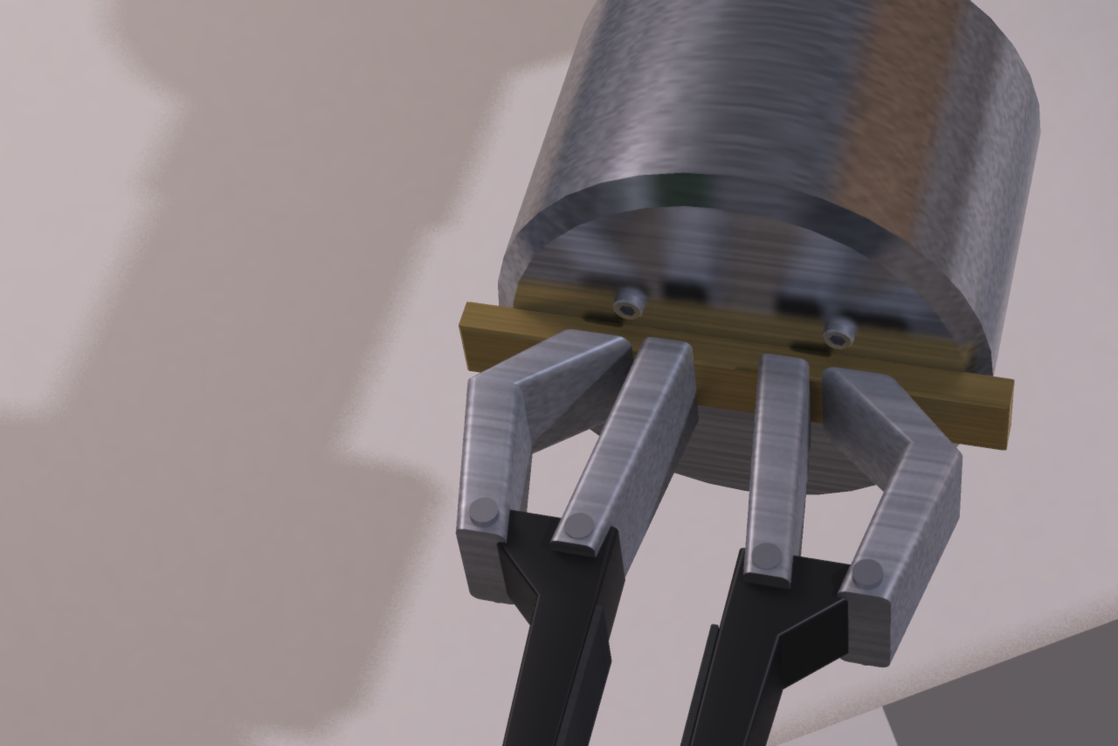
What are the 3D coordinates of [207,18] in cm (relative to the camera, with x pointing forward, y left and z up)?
(73.5, 10.2, 10.2)

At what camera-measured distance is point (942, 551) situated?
395mm

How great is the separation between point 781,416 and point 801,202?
3.4 cm

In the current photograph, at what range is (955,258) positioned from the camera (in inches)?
15.38

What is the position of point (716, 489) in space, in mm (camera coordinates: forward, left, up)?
(591, -37, -27)

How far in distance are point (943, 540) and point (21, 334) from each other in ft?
1.161

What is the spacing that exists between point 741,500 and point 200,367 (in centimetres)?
15.4

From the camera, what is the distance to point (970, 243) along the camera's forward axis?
395 millimetres

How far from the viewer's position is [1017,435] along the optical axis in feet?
1.895

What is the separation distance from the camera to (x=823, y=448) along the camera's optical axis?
1.397ft

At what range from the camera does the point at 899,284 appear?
15.20 inches

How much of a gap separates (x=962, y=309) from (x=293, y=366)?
0.944ft

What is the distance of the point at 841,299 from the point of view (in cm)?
39.3

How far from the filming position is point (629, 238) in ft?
1.292

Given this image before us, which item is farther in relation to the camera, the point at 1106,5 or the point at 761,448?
the point at 1106,5

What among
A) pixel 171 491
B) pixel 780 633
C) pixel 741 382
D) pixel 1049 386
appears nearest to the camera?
pixel 780 633

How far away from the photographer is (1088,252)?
1.976 ft

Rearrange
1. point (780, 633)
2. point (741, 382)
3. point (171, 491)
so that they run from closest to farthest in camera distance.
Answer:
point (780, 633)
point (741, 382)
point (171, 491)

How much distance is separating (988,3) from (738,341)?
0.279 m

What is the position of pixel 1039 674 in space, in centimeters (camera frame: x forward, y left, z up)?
(31.8, -6.0, -3.8)

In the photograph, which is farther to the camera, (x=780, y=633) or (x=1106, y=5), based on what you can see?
(x=1106, y=5)

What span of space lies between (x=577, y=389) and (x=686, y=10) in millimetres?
63

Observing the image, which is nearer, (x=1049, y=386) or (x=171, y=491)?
(x=1049, y=386)
